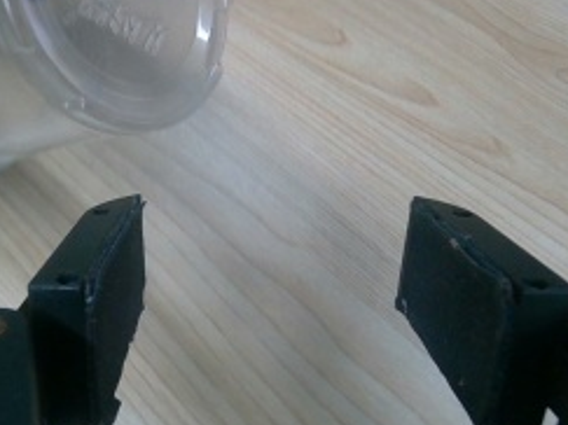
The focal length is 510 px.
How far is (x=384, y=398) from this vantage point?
180mm

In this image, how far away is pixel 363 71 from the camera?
237mm

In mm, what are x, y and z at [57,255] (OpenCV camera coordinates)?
(-35, 7, 75)

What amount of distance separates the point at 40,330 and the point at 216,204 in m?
0.136

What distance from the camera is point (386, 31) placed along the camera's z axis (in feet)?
0.813

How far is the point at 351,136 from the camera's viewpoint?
0.222 m

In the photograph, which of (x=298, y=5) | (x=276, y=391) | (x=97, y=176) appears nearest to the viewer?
(x=276, y=391)

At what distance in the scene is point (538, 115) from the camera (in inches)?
9.37

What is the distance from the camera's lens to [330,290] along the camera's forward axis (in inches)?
7.60

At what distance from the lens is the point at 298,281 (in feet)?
0.632

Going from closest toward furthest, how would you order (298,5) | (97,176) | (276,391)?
(276,391) < (97,176) < (298,5)

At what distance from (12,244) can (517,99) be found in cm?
22.4

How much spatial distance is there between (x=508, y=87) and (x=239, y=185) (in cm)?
13.3

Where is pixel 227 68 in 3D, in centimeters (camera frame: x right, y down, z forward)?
(-2.6, -6.5, 22.8)

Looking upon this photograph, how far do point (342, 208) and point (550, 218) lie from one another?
0.084 m

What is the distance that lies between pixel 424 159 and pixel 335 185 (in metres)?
0.041

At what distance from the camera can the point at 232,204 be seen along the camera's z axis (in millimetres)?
202

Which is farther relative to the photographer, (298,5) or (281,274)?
(298,5)

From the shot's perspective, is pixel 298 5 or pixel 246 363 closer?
pixel 246 363

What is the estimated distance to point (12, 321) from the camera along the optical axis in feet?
0.210

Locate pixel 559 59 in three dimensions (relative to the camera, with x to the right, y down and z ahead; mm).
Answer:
(128, -72, 253)

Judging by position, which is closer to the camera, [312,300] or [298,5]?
[312,300]

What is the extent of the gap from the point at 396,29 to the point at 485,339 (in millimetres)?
203
